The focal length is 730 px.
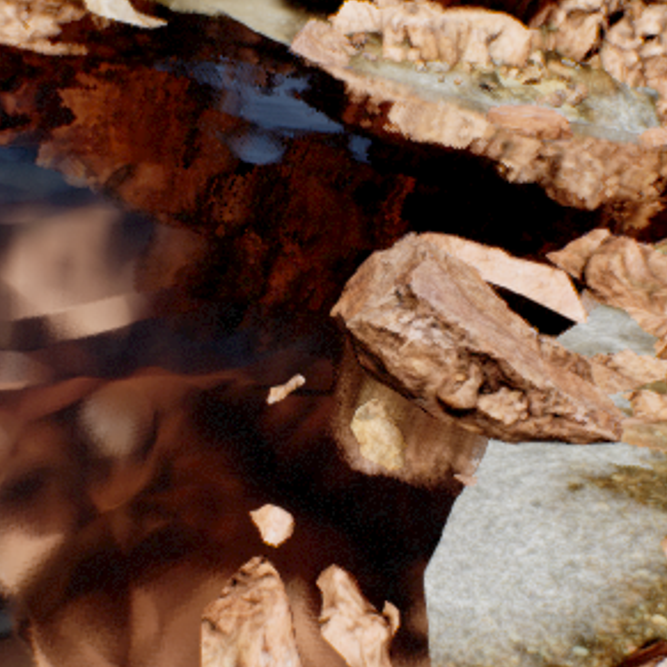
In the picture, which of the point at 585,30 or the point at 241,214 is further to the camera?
the point at 585,30

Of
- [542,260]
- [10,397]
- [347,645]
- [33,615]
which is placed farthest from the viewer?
[542,260]

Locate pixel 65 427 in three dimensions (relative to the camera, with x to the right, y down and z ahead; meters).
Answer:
(-3.93, 1.38, 10.68)

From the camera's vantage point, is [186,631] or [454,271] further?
[454,271]

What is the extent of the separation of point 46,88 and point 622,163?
80.3 feet

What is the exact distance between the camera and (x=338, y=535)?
10240 millimetres

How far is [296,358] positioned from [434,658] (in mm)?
6182

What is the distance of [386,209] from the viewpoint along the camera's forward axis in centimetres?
2144

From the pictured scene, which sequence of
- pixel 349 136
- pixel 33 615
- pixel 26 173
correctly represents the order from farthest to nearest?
pixel 349 136 → pixel 26 173 → pixel 33 615

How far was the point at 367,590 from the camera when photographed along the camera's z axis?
31.4 ft

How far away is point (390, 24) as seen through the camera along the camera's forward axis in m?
39.1

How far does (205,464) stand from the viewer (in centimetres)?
1074

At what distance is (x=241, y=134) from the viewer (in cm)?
2415

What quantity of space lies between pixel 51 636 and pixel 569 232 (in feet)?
65.6

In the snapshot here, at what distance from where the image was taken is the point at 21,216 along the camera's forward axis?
51.9ft

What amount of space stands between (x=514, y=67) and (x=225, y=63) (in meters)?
17.1

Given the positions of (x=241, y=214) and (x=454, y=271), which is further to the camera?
(x=241, y=214)

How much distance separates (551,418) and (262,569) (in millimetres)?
5901

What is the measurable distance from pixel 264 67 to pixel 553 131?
13.5 meters

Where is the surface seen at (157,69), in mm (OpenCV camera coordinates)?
(-6834, -10171, 28218)

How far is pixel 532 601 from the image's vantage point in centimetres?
967

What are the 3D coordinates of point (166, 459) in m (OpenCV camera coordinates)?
(-2.44, 1.83, 10.62)

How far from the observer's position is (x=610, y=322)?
18.1 meters
